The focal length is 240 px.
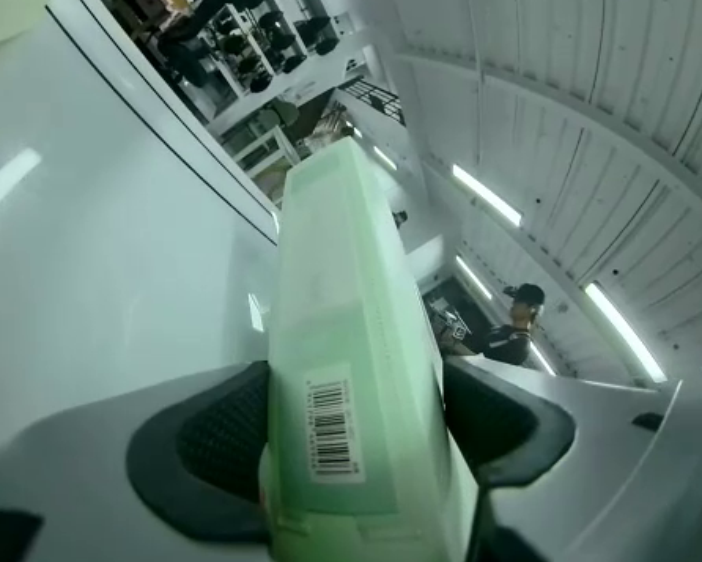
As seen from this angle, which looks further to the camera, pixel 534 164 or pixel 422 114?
pixel 422 114

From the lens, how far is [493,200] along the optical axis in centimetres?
246.8

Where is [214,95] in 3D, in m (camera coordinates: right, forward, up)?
(-1.707, 2.161, 2.221)

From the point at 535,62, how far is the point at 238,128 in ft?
10.781

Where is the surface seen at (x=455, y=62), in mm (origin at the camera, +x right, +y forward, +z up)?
(1128, 1778, 2304)

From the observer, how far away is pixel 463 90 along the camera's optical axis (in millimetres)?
2133

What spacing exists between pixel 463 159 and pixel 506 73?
69.45 inches

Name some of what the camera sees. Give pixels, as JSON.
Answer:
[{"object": "white barcode label", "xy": [334, 430]}, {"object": "green box", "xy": [354, 356]}]

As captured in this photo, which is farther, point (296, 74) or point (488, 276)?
point (488, 276)

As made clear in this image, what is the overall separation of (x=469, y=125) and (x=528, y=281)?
2.713 m

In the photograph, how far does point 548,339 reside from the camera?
3772 mm

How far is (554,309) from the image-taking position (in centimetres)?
311.3

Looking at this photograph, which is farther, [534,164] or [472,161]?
[472,161]

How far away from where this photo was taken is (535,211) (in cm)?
239.3

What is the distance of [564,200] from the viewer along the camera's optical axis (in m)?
1.872

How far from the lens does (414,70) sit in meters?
2.608

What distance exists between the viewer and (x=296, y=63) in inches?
71.75

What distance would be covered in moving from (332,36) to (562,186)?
9.417 ft
